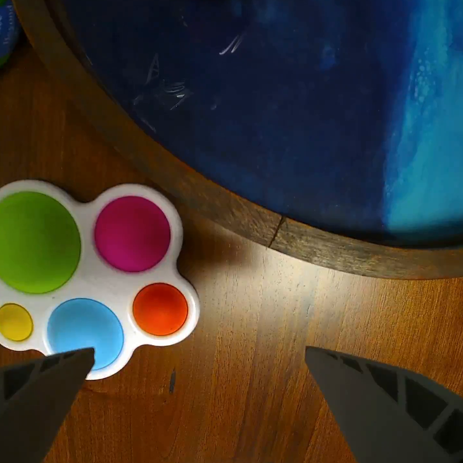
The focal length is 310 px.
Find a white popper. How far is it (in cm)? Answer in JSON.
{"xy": [85, 278], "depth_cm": 18.3}
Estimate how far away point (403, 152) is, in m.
0.16
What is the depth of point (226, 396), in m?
0.21
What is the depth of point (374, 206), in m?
0.17
